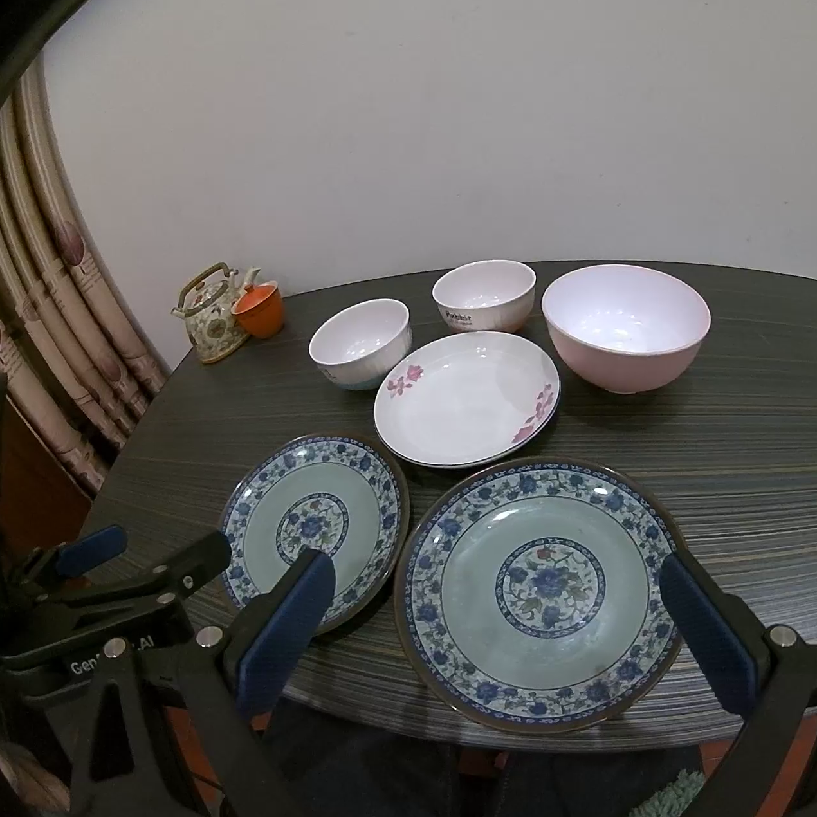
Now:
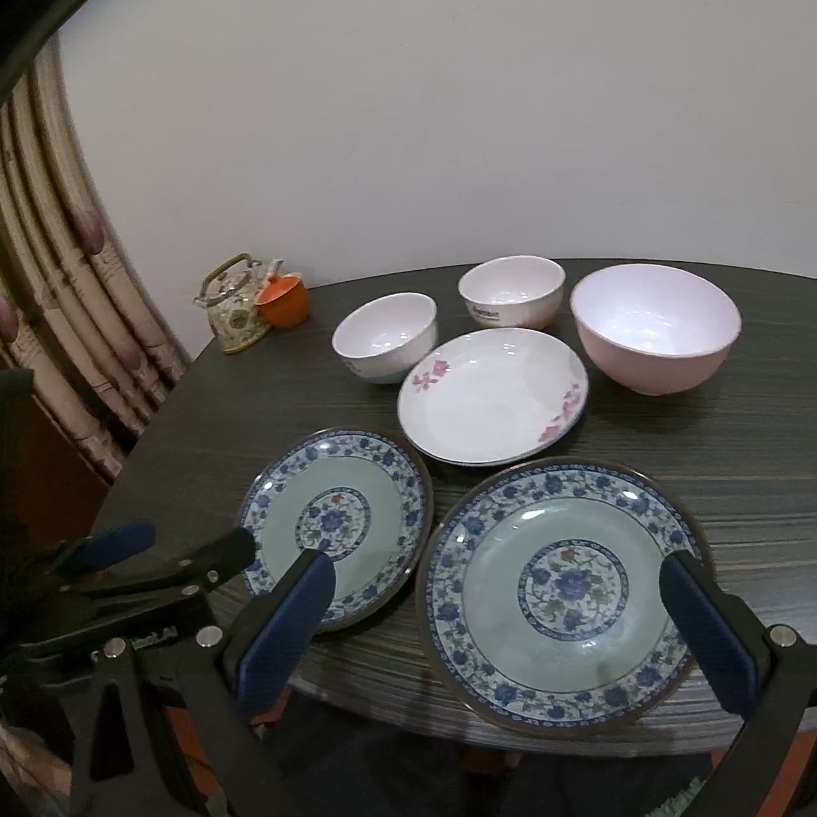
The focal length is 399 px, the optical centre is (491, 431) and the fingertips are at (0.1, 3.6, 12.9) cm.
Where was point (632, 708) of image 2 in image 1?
[613, 702]
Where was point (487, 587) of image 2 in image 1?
[465, 587]
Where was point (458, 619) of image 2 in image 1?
[438, 620]
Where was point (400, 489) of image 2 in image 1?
[377, 493]
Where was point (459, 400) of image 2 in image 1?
[433, 404]
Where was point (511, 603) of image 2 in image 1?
[489, 602]
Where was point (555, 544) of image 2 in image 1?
[531, 543]
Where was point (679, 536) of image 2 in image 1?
[654, 531]
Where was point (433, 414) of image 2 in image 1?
[408, 419]
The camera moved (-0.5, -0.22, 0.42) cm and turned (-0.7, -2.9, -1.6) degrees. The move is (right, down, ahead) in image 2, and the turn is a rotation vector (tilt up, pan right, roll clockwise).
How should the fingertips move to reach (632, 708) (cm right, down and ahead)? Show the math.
Match in image 1: (613, 702)
Lens distortion: too large to triangulate
Depth by eye ~ 17.8 cm
Right of the camera ~ 8.1 cm
Down from the camera ~ 16.0 cm
From the fingertips = (right, down, depth) - fingertips = (8.1, 16.0, 17.8) - (0.1, 3.6, 12.9) = (8.0, 12.4, 4.9) cm
Between the fingers? no
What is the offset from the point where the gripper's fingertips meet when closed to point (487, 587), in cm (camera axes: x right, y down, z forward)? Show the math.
Match in image 1: (465, 587)
Lens distortion: small
Without the rotation = (465, 587) rotated by (0.7, 2.9, 1.6) degrees = (481, 581)
Parallax in x = 481 - 487 = -6 px, too small to triangulate
Depth by eye ~ 25.8 cm
Right of the camera ~ -0.3 cm
Down from the camera ~ 10.6 cm
From the fingertips = (right, down, depth) - fingertips = (-0.3, 10.6, 25.8) - (0.1, 3.6, 12.9) = (-0.4, 7.0, 12.9) cm
Between the fingers? no
